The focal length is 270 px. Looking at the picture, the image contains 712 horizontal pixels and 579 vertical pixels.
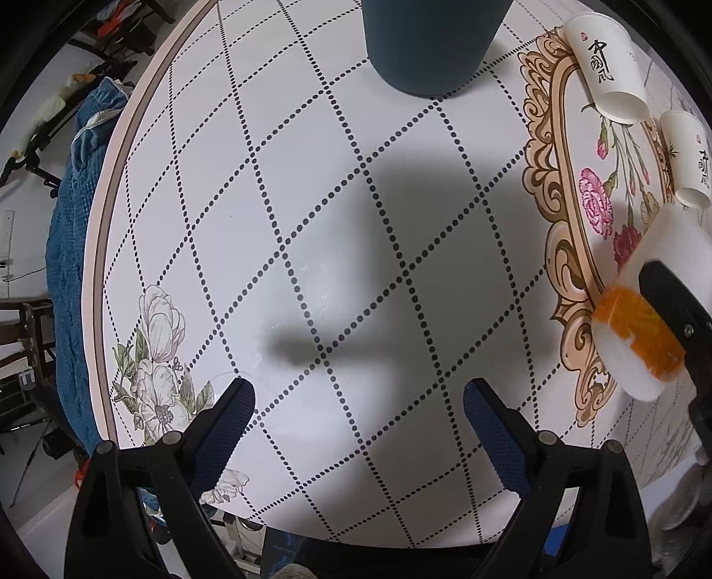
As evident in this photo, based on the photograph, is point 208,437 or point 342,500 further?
point 342,500

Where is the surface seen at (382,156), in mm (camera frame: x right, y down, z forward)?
(13, -80, 134)

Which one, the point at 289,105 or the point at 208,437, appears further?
the point at 289,105

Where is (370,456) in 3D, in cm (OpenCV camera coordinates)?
(0.8, 9.7, 15.3)

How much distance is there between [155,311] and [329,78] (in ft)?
0.642

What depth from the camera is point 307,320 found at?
14.7cm

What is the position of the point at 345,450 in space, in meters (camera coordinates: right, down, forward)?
(-0.008, 0.093, 0.154)

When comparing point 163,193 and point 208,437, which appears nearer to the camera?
point 208,437

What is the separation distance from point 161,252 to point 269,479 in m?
0.179

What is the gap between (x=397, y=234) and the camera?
0.138m

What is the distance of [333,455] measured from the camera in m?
0.155

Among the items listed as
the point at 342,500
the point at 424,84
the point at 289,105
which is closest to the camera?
the point at 424,84

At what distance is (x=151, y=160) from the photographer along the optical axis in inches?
5.63

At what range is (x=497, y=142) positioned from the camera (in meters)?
0.127

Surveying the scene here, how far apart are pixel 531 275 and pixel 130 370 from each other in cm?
30.0

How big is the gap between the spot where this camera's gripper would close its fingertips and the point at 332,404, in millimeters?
35

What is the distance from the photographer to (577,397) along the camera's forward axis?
0.458 feet

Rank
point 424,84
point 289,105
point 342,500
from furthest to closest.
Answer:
point 342,500
point 289,105
point 424,84

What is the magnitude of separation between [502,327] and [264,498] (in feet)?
0.690

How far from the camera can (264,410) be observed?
15.5 centimetres

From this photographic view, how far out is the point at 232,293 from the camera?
0.148m

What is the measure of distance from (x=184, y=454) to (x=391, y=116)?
182 millimetres

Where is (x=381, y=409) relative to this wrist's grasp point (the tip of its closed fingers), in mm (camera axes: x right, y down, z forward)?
(14, 28, 19)

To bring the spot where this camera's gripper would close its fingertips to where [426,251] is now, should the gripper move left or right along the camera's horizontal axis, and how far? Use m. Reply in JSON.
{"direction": "right", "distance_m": 0.036}

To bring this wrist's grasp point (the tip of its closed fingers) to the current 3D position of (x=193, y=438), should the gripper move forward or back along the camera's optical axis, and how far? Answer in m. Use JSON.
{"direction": "back", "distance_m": 0.065}

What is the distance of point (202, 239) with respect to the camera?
0.146m

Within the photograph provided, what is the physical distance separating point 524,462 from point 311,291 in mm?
125
